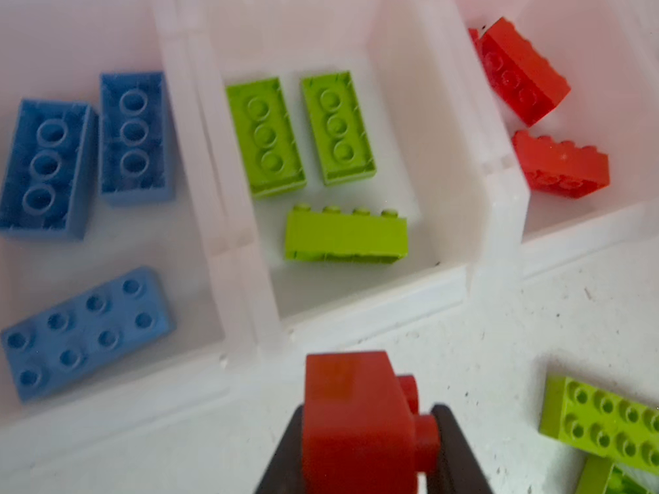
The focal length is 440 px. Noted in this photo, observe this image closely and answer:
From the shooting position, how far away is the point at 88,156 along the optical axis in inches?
9.17

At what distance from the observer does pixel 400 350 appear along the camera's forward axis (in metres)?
0.258

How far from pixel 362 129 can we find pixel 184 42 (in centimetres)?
11.0

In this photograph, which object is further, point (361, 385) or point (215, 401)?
point (215, 401)

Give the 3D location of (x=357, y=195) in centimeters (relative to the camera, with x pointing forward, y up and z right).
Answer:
(26.6, 3.0, 1.8)

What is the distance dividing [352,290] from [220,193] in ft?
0.347

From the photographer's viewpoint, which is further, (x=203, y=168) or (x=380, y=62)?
(x=380, y=62)

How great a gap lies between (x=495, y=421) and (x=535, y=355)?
0.044 m

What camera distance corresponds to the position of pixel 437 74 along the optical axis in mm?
203

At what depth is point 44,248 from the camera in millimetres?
241

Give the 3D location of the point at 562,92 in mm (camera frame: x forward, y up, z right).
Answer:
(260, 92, 149)

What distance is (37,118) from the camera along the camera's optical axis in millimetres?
234

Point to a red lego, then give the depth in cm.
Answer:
(350, 484), 7.8 cm

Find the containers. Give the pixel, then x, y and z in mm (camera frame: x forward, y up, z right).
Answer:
(459, 294), at (227, -22, 68)

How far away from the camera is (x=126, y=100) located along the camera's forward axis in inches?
9.32

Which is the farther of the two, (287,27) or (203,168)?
(287,27)

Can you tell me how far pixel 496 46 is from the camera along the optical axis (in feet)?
0.855

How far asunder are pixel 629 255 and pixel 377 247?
7.37 inches

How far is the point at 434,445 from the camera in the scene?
81 mm
